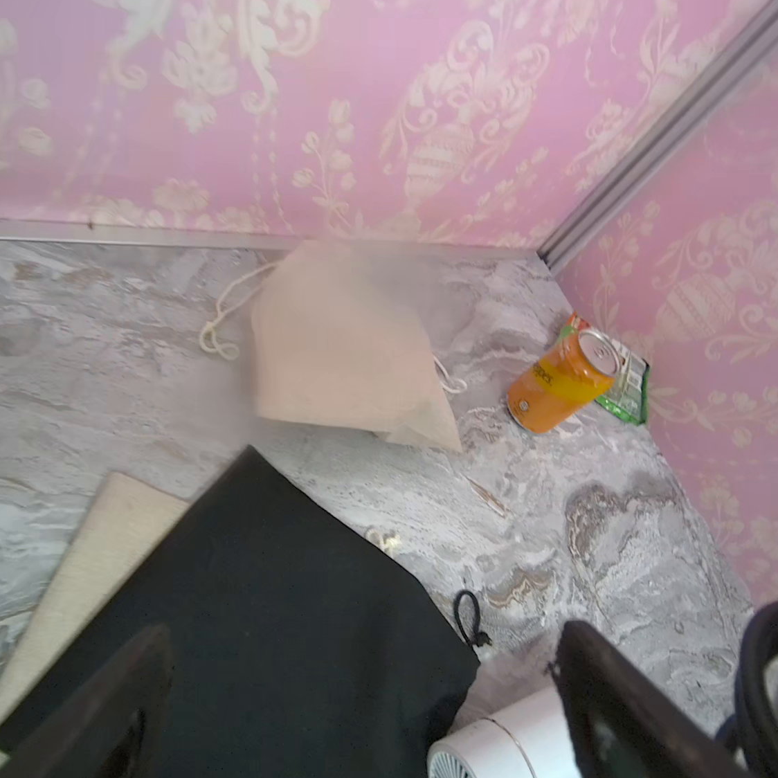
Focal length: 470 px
Query: If the image is revealed gradually from the bottom up, which of the drawcord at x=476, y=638 or the beige pouch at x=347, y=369 appears last?
Result: the beige pouch
Query: If pixel rows were numbered from the bottom of the photo upward, which of the beige pouch or the drawcord would sit on a higher-numbered row?
Result: the beige pouch
Query: So that the arms' paths don't cross, which object should the left-hand arm in the image handle, the beige pouch or the drawcord?
Result: the beige pouch
Query: Along the camera's left-right direction, which way would the drawcord have to move to get farther from the beige pouch: left or right?
Result: right
